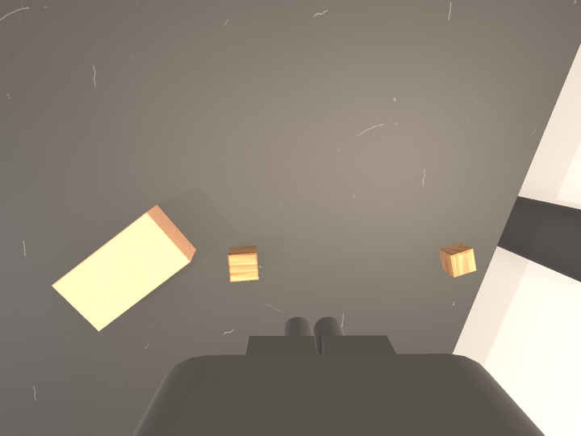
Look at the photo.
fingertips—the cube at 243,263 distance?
That's about 119 mm.

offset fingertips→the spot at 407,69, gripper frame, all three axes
About 77 mm to the right, 128 mm up and 141 mm forward.

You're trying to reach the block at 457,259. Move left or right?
Right, that's it.

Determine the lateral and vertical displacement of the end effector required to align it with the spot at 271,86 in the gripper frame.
Correction is 21 mm to the left and 114 mm up.

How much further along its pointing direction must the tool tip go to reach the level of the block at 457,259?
130 mm more.

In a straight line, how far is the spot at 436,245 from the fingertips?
The gap is 185 mm.

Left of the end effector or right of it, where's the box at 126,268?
Going by the photo, left.

